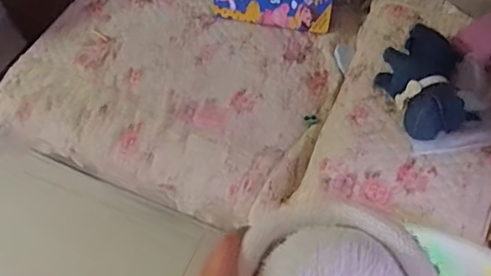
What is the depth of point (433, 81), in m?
0.940
